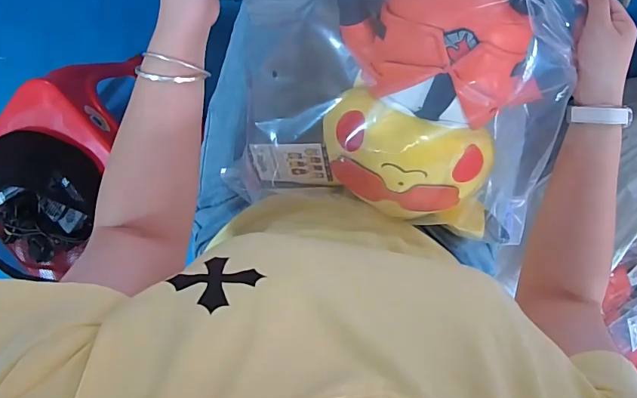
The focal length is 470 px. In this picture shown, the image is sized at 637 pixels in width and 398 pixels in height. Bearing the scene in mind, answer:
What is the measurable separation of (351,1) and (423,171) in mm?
162

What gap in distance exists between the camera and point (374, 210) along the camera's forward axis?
463 mm

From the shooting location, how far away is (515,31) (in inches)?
12.98

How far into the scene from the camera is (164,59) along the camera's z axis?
1.134 ft

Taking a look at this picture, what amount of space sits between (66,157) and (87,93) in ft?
0.397

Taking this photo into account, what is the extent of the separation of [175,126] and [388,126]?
17.9 cm

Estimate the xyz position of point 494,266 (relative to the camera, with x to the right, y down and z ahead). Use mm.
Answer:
(213, 91, 542)

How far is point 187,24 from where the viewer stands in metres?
0.338

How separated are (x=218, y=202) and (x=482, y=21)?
350 millimetres

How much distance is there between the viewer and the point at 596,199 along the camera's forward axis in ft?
1.157

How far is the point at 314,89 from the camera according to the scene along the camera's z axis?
14.68 inches

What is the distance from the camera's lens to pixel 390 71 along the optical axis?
1.210 feet

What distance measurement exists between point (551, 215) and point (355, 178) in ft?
0.619

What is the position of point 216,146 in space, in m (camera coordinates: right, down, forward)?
(-0.119, -0.060, 0.535)

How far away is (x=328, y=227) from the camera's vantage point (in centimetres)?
44.5

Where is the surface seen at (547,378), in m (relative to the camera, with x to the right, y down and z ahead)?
(0.126, 0.108, 0.226)

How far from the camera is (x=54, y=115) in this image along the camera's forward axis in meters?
0.614

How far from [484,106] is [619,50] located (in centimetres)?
13.9
